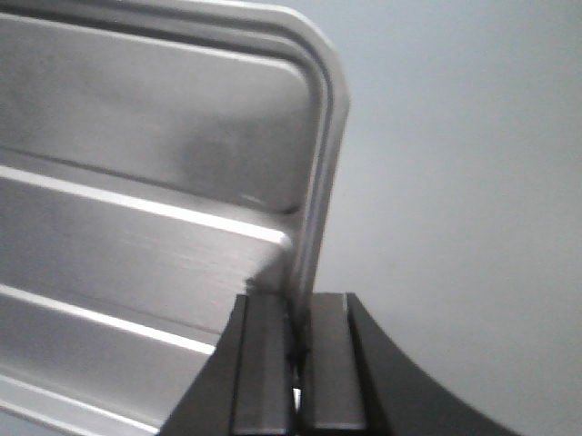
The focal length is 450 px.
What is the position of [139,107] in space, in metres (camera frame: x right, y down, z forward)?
(-0.038, -0.024, 0.114)

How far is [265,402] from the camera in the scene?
0.076 meters

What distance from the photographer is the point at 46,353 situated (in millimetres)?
149

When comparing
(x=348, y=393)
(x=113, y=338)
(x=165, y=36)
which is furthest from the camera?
(x=113, y=338)

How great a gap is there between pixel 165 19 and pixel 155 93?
17 mm

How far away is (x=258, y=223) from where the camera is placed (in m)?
0.119

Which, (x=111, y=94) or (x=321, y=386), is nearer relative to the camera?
(x=321, y=386)

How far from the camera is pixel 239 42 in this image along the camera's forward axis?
0.333 ft

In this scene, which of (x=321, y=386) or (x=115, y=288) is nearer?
(x=321, y=386)

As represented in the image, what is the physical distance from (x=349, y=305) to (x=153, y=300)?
0.200 ft

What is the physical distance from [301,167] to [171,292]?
0.181 feet

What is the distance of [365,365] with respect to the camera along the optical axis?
82mm

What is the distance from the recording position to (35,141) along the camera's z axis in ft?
0.413

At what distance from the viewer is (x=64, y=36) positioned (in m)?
0.114

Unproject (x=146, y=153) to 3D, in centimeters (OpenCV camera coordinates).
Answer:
(-3.8, -1.3, 11.8)

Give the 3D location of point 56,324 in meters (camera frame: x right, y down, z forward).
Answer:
(-0.075, 0.040, 0.145)

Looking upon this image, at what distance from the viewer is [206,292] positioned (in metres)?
0.128

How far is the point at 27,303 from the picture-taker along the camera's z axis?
0.475 ft

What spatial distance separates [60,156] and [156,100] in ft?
0.118

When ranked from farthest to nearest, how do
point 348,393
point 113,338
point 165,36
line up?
point 113,338
point 165,36
point 348,393

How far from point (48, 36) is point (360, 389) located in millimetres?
111

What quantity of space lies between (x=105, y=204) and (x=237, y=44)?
0.194 feet
